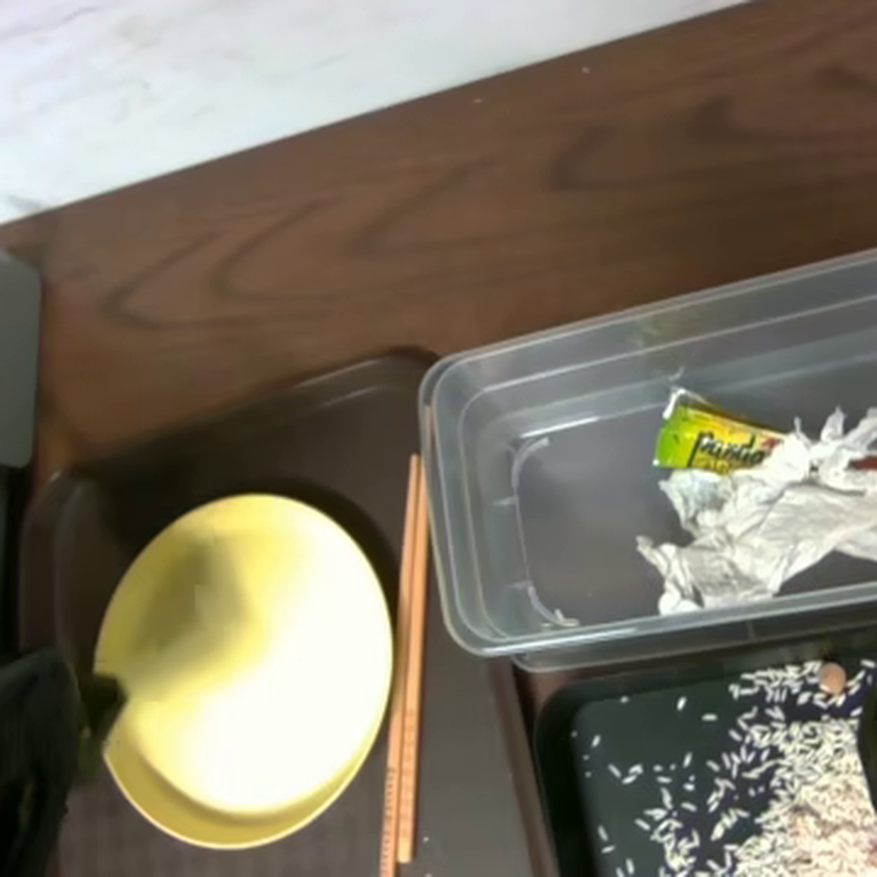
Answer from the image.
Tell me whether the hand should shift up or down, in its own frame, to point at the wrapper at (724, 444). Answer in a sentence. For pointing at the wrapper at (724, 444), the required vertical shift in the end effector's frame is down.
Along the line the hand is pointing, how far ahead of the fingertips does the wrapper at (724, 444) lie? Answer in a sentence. The fingertips would draw level with the wrapper at (724, 444) after a forward move of 27.5 centimeters.
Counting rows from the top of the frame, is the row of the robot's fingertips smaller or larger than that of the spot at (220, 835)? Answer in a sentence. The row number is smaller for the robot's fingertips.
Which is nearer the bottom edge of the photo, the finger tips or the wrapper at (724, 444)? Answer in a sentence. The finger tips are nearer the bottom of the photo than the wrapper at (724, 444).
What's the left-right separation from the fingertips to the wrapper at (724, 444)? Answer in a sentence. Laterally, the wrapper at (724, 444) lies away from the gripper tips by 12.6 centimeters to the right.
